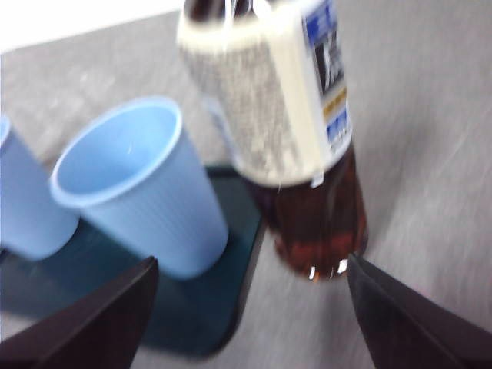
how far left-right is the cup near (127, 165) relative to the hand left: 91 mm
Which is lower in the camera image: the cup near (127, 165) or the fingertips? the fingertips
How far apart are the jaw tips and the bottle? 70 mm
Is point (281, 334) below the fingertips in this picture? yes
